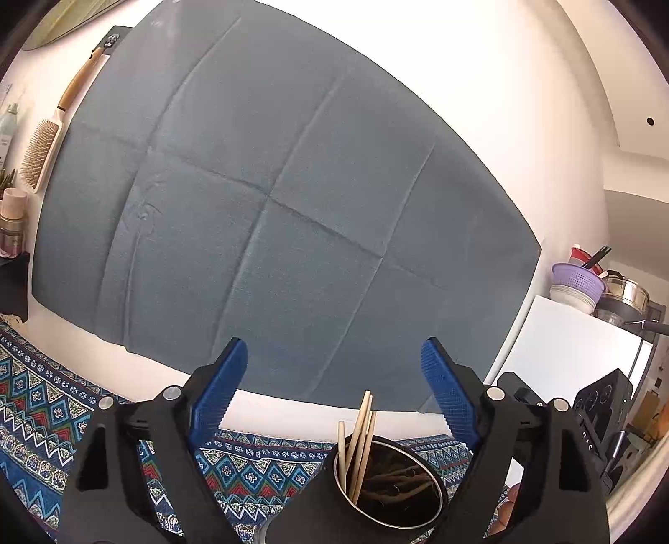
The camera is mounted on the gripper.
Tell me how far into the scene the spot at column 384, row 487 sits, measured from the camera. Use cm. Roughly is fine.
Around 18 centimeters.

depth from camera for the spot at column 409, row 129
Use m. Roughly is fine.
Around 0.39 meters.

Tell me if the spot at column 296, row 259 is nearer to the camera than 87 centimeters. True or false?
True.

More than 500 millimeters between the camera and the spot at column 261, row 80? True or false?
False.

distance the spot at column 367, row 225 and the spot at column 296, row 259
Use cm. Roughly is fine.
Around 13 centimeters.

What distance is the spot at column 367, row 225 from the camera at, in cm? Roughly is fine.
Around 40 centimeters.

